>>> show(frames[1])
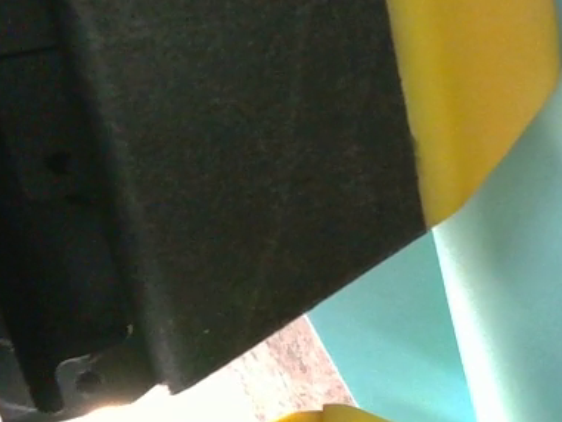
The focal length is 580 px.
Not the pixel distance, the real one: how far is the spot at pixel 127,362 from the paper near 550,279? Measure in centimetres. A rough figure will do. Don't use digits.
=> seven centimetres
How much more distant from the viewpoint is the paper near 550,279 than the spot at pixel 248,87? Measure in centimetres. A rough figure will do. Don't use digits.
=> four centimetres
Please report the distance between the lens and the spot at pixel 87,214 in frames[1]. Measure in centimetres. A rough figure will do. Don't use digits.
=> six centimetres
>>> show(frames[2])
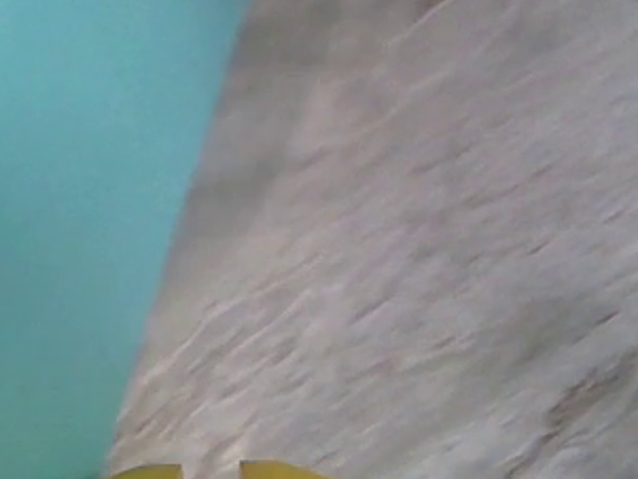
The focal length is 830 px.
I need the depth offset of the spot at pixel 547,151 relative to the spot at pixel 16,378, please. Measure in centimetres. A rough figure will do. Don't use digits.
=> eight centimetres
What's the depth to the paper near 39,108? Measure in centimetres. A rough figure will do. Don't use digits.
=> eight centimetres
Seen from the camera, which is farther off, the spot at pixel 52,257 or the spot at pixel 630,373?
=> the spot at pixel 630,373
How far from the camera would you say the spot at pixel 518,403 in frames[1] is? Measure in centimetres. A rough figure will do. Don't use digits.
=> ten centimetres
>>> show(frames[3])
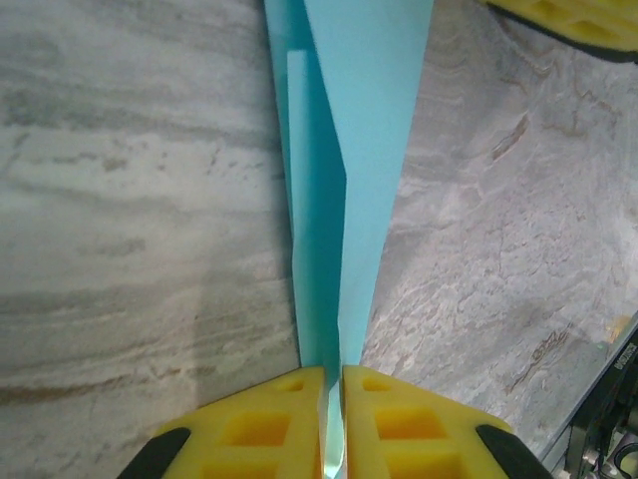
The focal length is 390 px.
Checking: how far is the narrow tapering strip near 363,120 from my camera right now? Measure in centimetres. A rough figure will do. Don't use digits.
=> eight centimetres
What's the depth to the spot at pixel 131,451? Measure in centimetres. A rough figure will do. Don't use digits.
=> seven centimetres
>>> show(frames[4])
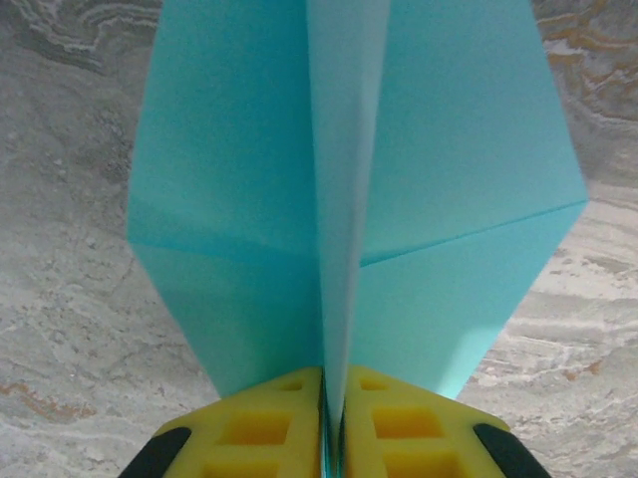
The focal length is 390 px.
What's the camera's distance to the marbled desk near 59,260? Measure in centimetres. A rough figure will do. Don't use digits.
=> ten centimetres
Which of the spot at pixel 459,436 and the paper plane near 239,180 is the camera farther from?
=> the paper plane near 239,180
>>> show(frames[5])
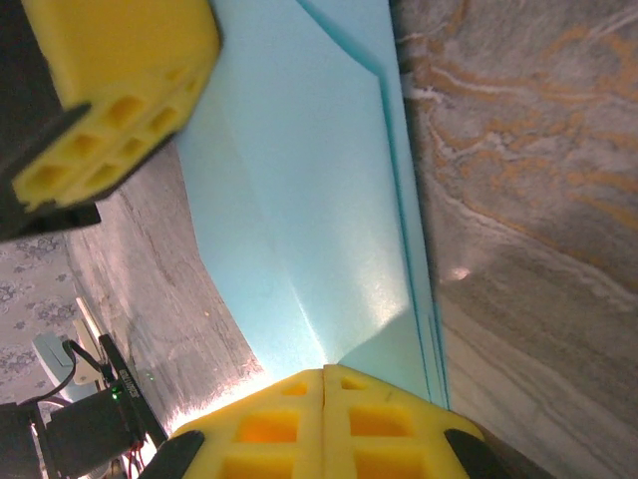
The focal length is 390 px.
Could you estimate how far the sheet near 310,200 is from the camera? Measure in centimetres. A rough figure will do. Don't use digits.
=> eight centimetres
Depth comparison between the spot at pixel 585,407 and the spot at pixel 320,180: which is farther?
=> the spot at pixel 320,180
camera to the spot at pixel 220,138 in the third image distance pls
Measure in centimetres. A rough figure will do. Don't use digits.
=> six centimetres
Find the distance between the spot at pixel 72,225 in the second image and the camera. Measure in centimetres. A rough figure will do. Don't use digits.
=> nine centimetres
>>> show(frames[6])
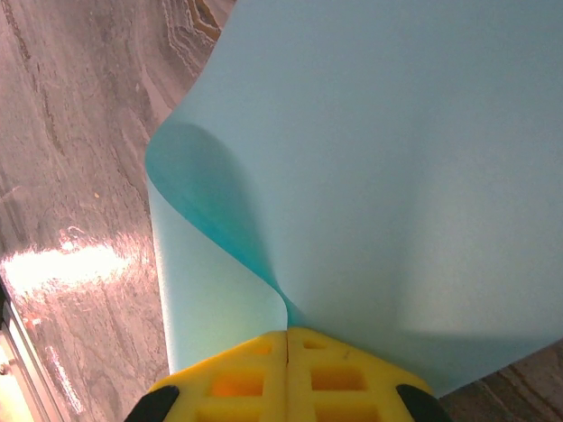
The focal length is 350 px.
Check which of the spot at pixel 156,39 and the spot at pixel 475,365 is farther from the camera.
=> the spot at pixel 156,39
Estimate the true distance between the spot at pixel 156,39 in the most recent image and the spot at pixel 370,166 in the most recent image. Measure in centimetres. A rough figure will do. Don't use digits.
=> eight centimetres
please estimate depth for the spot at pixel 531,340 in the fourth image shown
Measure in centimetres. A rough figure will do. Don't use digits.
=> eleven centimetres
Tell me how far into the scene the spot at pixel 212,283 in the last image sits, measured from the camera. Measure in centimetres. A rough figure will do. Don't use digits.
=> ten centimetres
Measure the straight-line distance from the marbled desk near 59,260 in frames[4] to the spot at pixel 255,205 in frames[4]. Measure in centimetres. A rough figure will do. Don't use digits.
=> five centimetres
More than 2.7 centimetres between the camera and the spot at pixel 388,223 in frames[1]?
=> yes
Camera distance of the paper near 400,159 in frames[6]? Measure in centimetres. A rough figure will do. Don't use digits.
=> seven centimetres
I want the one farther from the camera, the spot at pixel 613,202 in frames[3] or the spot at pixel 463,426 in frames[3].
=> the spot at pixel 613,202 in frames[3]
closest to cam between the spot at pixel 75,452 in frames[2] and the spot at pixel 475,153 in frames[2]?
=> the spot at pixel 75,452 in frames[2]
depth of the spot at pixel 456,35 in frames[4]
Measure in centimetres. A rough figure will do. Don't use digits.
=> eight centimetres
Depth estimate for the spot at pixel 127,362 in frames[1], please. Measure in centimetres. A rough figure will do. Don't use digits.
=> seven centimetres
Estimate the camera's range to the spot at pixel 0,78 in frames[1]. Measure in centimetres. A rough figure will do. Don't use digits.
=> six centimetres
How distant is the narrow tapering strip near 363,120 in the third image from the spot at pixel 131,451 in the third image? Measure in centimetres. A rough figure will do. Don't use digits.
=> eight centimetres
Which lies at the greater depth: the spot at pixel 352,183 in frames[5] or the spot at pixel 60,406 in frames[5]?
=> the spot at pixel 60,406 in frames[5]
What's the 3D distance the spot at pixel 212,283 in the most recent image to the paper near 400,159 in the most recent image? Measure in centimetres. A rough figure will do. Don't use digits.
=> six centimetres
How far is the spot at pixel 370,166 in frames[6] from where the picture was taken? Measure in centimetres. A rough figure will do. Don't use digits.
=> seven centimetres
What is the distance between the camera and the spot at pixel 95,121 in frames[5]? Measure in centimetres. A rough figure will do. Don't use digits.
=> nine centimetres
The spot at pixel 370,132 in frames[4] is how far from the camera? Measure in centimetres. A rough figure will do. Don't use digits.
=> eight centimetres
